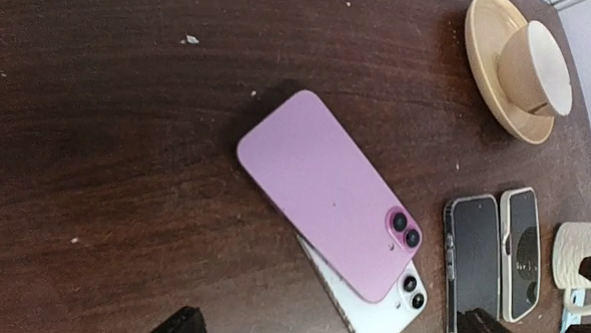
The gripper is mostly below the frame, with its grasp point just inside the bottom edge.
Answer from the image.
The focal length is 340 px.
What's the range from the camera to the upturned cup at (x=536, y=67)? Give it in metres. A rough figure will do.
0.30 m
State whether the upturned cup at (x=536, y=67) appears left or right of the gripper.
Right
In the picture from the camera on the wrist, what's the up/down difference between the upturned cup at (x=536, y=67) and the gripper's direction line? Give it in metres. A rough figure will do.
0.05 m up
